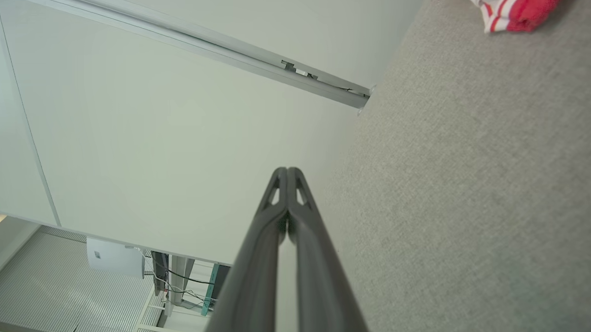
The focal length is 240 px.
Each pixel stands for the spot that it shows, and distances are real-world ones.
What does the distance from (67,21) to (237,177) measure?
0.63m

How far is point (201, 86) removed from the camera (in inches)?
25.74

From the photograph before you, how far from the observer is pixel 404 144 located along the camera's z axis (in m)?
0.24

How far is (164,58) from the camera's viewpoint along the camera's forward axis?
606mm

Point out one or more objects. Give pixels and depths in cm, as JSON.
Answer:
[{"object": "garment", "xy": [516, 8], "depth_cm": 14.2}]

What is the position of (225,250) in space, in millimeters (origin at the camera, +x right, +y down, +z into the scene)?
(-344, 410, 1149)

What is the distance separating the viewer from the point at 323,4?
1.765ft

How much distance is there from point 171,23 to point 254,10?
21.1 cm

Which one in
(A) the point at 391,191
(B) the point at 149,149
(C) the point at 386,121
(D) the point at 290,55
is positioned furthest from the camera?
(B) the point at 149,149

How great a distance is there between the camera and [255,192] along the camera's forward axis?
35.74 inches

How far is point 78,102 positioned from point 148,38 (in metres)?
0.33

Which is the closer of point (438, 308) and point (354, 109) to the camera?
point (438, 308)

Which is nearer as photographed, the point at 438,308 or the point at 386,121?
the point at 438,308

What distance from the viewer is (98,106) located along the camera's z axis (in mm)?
684

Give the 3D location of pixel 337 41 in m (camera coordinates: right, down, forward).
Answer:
(0.107, -0.315, 0.588)

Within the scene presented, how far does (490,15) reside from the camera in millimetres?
178

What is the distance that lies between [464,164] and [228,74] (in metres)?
0.61

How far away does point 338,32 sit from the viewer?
22.66 inches
